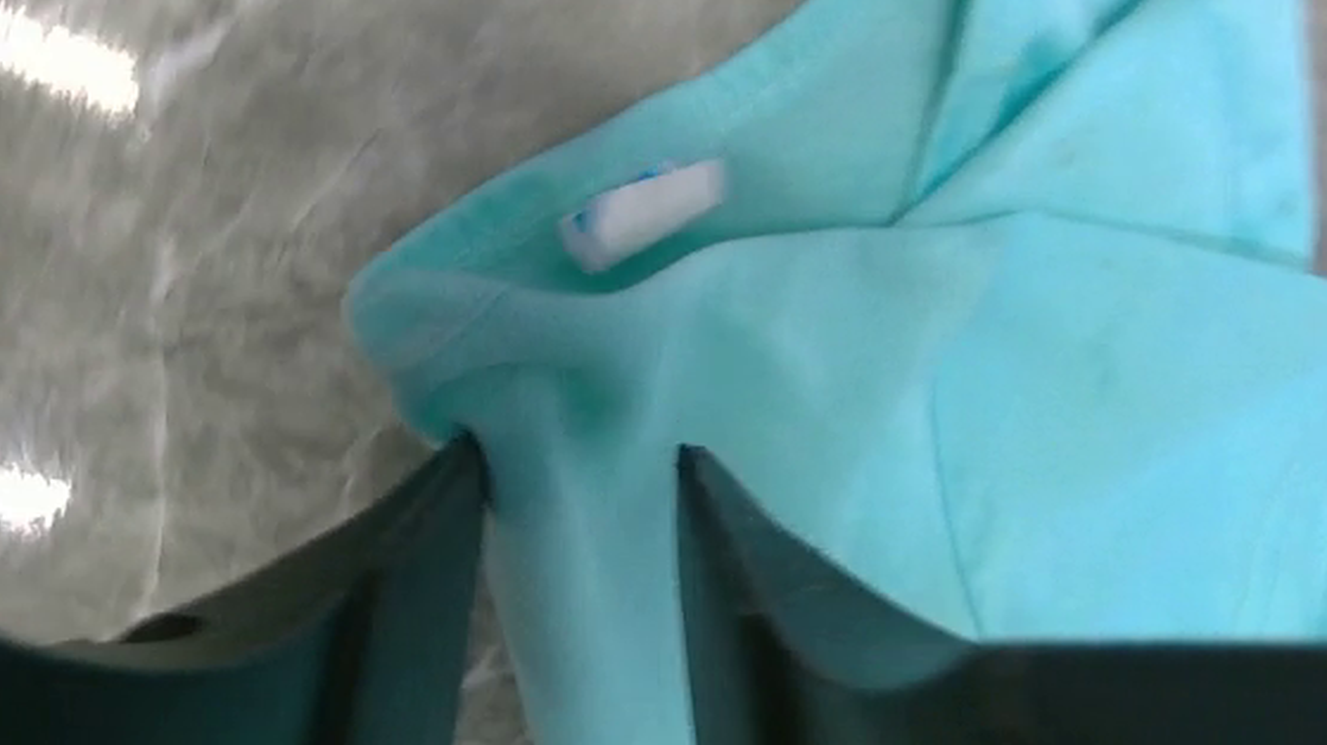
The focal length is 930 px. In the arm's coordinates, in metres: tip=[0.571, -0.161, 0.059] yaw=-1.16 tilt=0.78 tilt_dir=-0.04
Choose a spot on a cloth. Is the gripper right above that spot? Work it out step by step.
Cloth: at (995, 323)
Spot straight below the gripper: (553, 441)
Gap right in the image: about 0.101 m
Gap up in the image: about 0.015 m
Image right, in the arm's axes = (cos(yaw), sin(yaw)) = (cos(-1.16), sin(-1.16)) = (0.399, -0.917)
Image up, in the arm's axes = (-sin(yaw), cos(yaw)) = (0.917, 0.399)
Move = gap right * image right + gap up * image up = 0.101 * (0.399, -0.917) + 0.015 * (0.917, 0.399) = (0.054, -0.087) m
New position = tip + move = (0.571, -0.161) + (0.054, -0.087) = (0.625, -0.248) m
Length of the move = sqrt(0.054^2 + (-0.087)^2) = 0.102 m
Lined up (within 0.02 m)? 0.102 >= 0.02, so no
